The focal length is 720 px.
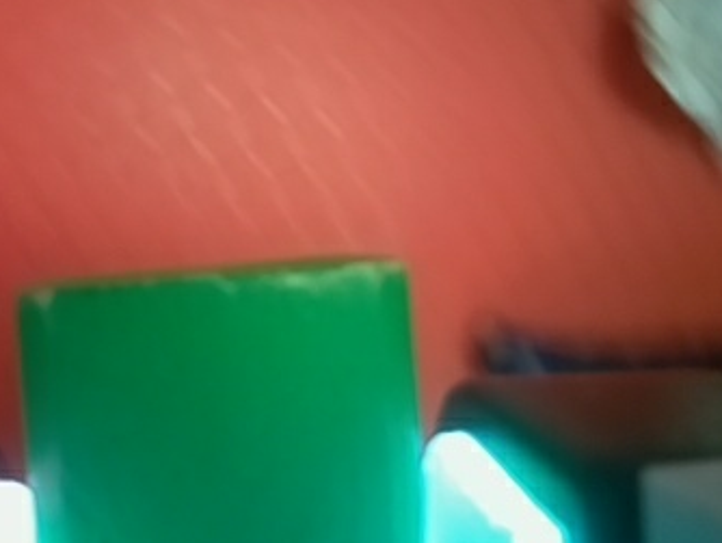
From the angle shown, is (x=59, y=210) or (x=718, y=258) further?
(x=718, y=258)

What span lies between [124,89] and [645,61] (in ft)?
0.351

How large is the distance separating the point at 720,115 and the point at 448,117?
0.175ft

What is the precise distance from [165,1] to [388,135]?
0.163ft

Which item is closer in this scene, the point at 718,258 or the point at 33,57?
the point at 33,57

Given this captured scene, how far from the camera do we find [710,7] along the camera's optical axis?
0.469 feet

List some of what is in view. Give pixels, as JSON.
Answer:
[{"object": "green block", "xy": [223, 496]}]

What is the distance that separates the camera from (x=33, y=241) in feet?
0.404

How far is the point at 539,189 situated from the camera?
0.152 meters

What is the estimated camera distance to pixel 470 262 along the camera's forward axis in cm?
14.9

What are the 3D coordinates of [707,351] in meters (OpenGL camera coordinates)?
(0.076, -0.017, -0.168)

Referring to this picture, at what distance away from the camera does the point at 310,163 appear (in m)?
0.137

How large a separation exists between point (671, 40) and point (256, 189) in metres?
0.084

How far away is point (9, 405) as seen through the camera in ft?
0.411

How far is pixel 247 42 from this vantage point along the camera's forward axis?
0.131 metres

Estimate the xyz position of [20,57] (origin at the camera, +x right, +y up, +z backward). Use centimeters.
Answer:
(-6.1, 3.9, -11.9)

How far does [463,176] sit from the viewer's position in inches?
5.78

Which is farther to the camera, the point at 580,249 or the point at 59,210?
the point at 580,249
